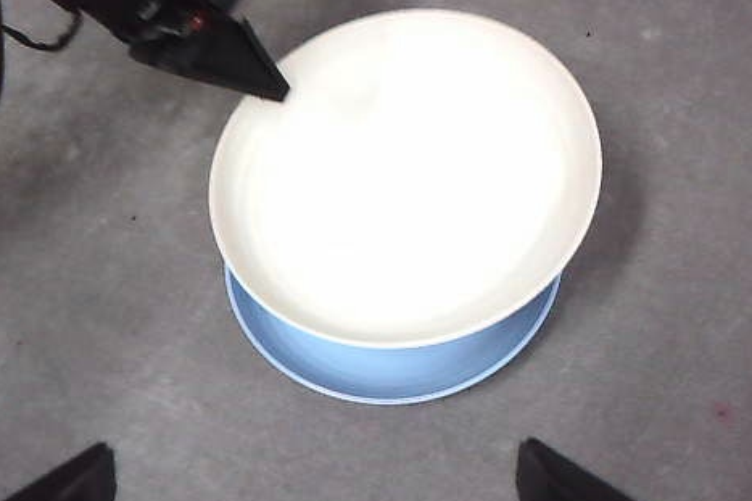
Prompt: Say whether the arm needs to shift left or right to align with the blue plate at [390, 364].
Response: right

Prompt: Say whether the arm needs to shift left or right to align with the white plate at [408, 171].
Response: right

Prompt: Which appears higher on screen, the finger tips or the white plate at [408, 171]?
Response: the white plate at [408, 171]

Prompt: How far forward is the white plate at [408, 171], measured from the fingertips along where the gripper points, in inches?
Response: 12.3

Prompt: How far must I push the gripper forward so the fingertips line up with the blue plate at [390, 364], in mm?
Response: 268

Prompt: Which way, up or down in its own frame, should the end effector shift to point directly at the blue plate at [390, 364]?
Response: down

